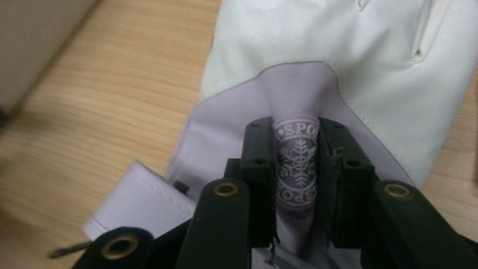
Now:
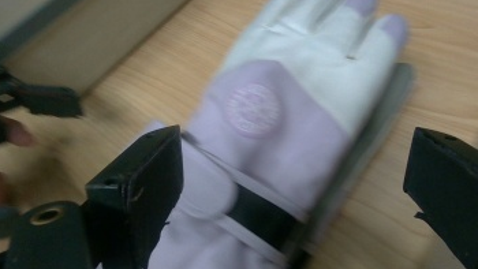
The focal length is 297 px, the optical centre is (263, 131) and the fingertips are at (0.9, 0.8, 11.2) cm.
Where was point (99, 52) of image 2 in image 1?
[19, 55]
